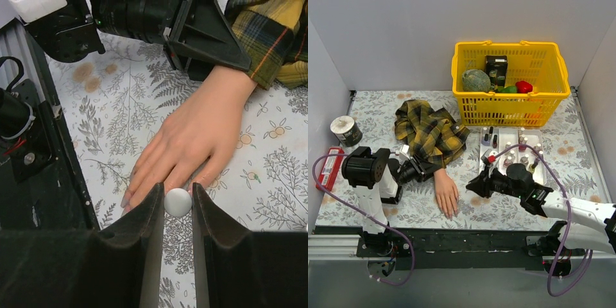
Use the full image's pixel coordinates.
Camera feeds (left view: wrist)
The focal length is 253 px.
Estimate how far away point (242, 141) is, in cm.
27.9
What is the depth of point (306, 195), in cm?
23.7
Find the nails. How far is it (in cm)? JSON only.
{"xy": [126, 200], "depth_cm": 29.1}
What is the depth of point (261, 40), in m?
0.254
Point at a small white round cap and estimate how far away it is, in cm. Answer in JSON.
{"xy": [178, 202], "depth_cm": 13.3}
